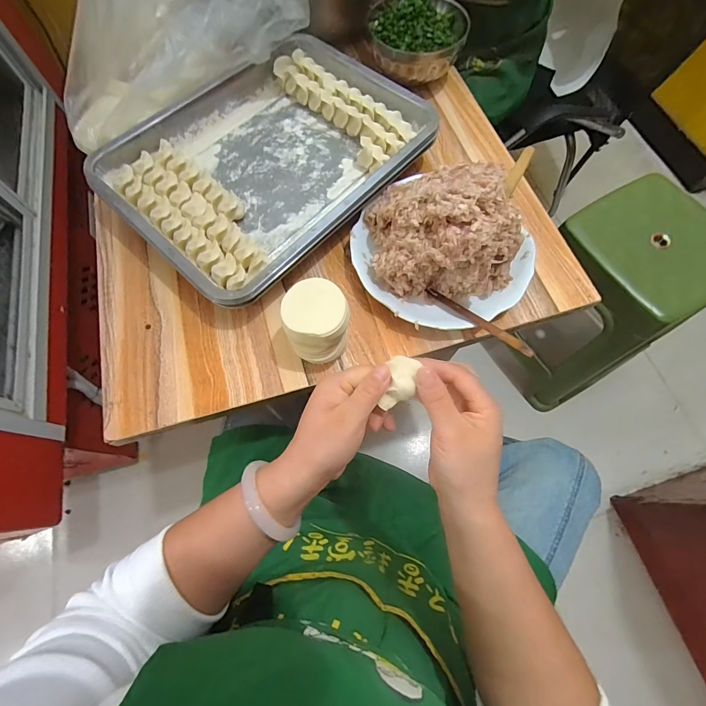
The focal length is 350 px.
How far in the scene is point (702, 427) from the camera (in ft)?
3.357

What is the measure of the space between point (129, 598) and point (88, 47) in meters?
0.646

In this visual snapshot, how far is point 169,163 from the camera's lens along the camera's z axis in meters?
0.455

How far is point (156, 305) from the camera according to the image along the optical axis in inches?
17.19

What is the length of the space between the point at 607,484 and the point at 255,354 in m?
1.101

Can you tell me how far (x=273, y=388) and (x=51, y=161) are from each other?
98.0cm

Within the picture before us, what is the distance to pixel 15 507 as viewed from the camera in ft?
1.913

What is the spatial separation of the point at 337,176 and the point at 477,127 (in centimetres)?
24.5

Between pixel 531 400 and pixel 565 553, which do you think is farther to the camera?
pixel 531 400

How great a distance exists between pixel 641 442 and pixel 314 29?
1235 mm

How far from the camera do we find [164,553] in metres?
0.277

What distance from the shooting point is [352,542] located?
44.5 centimetres

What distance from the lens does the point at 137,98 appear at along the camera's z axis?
18.11 inches

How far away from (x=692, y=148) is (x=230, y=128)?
1.529 meters

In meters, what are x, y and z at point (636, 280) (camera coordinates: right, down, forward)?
(0.566, -0.146, 0.696)

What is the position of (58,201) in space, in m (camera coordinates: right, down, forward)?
(-0.735, -0.376, 0.870)

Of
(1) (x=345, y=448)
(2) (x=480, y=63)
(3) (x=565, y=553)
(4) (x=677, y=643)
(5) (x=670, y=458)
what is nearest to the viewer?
(1) (x=345, y=448)

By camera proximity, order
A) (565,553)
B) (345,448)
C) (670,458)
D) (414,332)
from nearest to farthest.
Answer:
1. (345,448)
2. (414,332)
3. (565,553)
4. (670,458)

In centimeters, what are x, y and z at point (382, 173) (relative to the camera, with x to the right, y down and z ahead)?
(3.6, -21.8, 42.4)

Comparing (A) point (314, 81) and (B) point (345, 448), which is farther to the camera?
(A) point (314, 81)

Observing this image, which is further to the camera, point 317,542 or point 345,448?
point 317,542

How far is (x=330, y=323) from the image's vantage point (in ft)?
1.102

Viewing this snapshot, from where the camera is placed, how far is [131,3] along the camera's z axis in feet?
1.540
